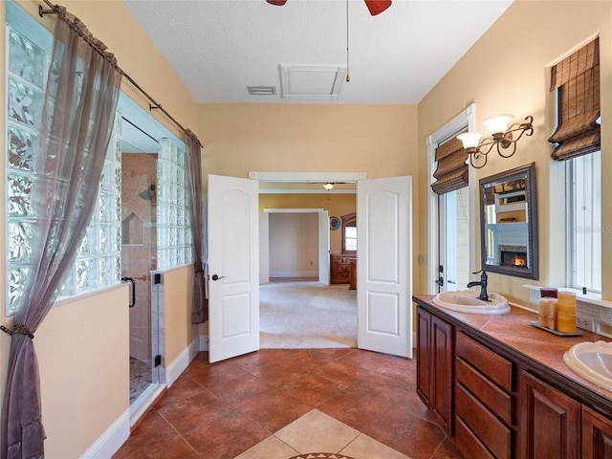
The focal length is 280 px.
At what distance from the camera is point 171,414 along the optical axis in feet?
7.49

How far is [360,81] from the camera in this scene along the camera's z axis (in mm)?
3094

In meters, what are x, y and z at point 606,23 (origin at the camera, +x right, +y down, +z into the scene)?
(1.53, -1.05, 1.44)

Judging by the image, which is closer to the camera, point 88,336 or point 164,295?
point 88,336

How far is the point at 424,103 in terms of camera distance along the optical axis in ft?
11.5

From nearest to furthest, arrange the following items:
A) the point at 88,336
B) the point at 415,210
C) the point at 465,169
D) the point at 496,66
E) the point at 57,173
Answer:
the point at 57,173 < the point at 88,336 < the point at 496,66 < the point at 465,169 < the point at 415,210

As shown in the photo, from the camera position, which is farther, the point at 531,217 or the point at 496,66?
the point at 496,66

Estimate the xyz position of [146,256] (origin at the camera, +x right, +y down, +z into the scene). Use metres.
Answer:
(-1.71, 0.29, 3.04)

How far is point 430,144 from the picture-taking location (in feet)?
11.0

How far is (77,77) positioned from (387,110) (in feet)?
10.6

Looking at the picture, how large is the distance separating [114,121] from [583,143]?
108 inches

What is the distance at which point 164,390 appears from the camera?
261 cm

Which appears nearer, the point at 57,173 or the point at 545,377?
the point at 545,377

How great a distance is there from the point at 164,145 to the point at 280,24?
5.44ft

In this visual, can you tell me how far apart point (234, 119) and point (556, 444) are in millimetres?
3851

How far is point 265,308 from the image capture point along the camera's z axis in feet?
18.5

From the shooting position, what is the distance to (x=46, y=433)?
138 cm

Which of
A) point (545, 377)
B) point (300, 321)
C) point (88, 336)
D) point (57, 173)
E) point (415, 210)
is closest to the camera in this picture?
point (545, 377)

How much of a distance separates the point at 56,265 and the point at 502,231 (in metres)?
2.81

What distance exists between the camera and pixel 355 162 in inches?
144

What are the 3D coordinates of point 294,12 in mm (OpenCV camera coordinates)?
(-90, -1631, 2129)

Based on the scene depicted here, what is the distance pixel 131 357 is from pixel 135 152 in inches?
93.5

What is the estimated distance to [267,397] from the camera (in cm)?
252
